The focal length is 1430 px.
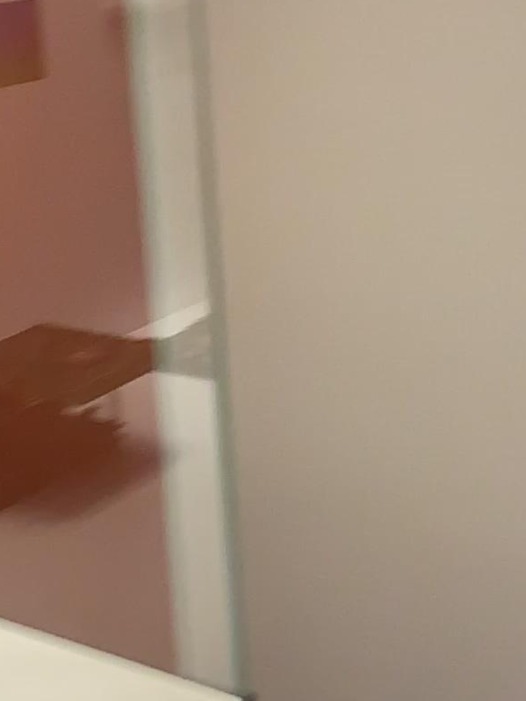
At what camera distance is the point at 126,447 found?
140 centimetres

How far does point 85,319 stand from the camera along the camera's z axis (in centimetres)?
171

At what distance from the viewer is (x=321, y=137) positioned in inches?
63.8

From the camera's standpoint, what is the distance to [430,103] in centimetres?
153

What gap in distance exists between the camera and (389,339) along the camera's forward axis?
1.65 metres

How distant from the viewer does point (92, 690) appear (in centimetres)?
95

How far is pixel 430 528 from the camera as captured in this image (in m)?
1.70

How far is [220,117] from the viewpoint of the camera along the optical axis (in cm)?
165

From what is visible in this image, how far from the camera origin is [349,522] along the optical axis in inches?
69.4
